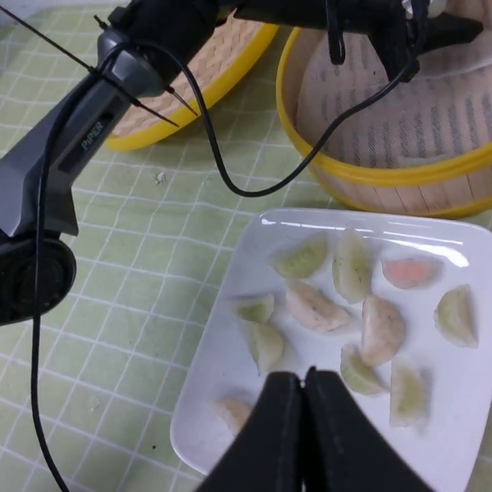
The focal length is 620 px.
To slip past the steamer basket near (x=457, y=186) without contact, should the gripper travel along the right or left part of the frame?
Left.
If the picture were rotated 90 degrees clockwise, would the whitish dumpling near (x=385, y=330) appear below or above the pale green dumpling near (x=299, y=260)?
Below.
